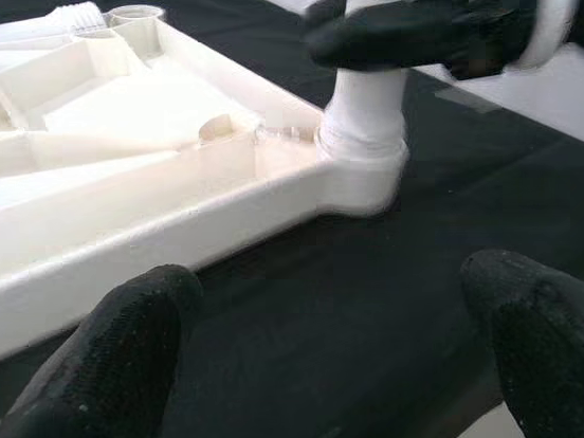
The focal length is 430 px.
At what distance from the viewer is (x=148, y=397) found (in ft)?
0.228

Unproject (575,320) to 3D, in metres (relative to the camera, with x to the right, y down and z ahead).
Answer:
(0.042, 0.015, 0.063)

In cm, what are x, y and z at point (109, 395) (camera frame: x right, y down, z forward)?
(-2.6, 2.5, 6.0)

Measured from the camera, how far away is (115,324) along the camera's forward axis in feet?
0.222

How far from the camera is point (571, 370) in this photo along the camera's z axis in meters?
0.062

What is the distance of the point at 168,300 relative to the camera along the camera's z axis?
0.081 m

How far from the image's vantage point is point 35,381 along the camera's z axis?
0.061m

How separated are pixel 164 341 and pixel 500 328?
6.1 centimetres

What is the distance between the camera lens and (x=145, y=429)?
6.7cm

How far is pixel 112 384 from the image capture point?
61mm

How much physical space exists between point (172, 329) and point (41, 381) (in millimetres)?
24

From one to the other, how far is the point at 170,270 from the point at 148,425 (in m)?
0.038

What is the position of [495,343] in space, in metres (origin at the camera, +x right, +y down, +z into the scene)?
(0.039, 0.024, 0.080)

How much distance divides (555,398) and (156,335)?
66 millimetres

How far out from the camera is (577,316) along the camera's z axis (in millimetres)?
63

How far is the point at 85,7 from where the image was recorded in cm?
30.8
